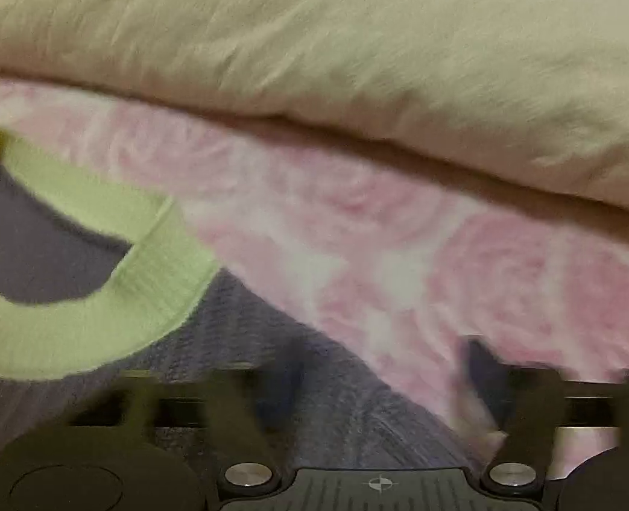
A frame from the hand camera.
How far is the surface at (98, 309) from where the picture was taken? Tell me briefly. 14 cm.
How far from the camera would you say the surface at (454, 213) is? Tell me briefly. I'd say 21 cm.
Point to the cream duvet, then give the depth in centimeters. (381, 31), 20 cm
